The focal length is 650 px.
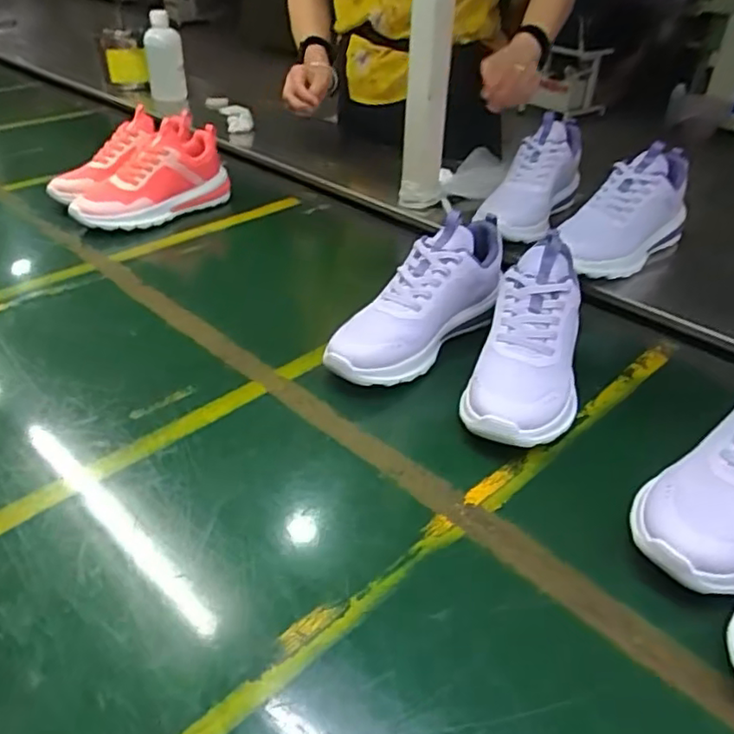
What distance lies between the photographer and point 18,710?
0.39 metres

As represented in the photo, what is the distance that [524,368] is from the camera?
1.921ft

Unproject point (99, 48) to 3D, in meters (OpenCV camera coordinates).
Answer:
(-0.577, -0.687, 1.394)

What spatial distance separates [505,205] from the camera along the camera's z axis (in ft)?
2.84

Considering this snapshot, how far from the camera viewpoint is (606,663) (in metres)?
0.42

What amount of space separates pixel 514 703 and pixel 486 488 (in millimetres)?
180

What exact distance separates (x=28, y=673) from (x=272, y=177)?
2.900 ft

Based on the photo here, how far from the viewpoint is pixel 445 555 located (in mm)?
482

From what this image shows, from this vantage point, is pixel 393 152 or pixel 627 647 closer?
pixel 627 647

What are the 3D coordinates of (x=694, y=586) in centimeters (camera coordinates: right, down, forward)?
(22.5, 15.1, 44.4)

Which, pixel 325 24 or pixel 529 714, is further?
pixel 325 24

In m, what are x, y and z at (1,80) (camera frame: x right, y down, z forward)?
(-0.967, -0.757, 1.712)

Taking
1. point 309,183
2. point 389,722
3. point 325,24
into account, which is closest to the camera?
point 389,722

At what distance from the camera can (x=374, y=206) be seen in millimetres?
973

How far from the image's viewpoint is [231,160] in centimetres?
115.3

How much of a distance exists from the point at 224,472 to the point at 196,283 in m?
0.71

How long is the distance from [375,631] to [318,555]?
0.07m

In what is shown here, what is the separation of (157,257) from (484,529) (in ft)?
2.09

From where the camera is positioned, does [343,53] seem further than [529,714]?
Yes

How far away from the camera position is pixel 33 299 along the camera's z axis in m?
0.78

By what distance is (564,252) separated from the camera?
62.8cm

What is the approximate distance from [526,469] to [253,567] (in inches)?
9.74

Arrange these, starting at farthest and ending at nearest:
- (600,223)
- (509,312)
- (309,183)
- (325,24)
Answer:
(325,24), (309,183), (600,223), (509,312)
